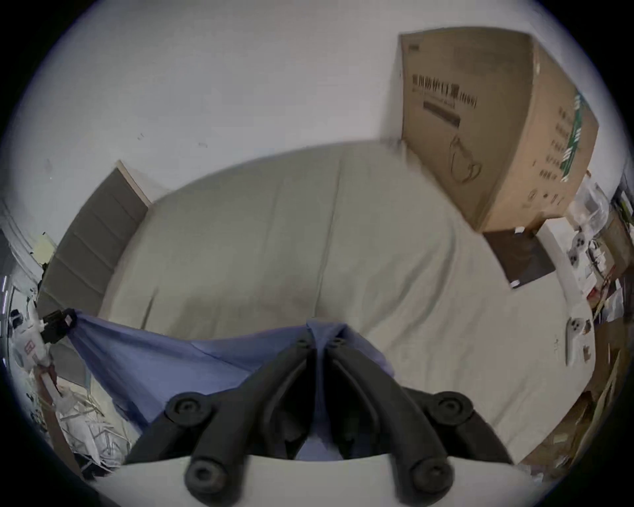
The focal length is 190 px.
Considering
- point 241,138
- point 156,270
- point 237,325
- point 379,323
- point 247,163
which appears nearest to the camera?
point 379,323

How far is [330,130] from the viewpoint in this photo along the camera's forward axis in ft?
2.287

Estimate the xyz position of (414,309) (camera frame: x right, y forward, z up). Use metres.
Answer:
(0.175, 0.297, -0.100)

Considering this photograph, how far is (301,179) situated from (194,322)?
1.692 feet

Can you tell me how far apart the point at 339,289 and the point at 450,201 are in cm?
40.7

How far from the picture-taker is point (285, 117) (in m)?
0.637

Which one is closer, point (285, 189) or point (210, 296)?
point (210, 296)

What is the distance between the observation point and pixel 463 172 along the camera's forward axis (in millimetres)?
367

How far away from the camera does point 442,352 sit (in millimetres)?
243

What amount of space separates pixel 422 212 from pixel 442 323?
277 mm

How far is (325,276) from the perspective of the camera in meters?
0.369

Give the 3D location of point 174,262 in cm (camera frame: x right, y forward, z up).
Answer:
(-45.0, 48.0, -2.9)

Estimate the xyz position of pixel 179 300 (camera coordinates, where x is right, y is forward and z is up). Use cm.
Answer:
(-35.8, 39.4, -12.2)

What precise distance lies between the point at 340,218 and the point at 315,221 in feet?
0.206

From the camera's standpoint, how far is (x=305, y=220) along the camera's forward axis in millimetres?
469

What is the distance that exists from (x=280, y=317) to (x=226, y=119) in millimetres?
810

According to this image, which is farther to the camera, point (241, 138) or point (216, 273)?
point (241, 138)

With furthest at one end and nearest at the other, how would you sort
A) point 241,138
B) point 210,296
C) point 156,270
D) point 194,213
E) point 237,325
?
point 241,138, point 194,213, point 156,270, point 210,296, point 237,325

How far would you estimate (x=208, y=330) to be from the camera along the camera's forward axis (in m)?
0.339

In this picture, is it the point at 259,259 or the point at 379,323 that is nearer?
the point at 379,323

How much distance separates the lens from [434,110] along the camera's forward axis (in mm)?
396

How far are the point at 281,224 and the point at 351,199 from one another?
0.200 m

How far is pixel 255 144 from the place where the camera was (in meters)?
0.727
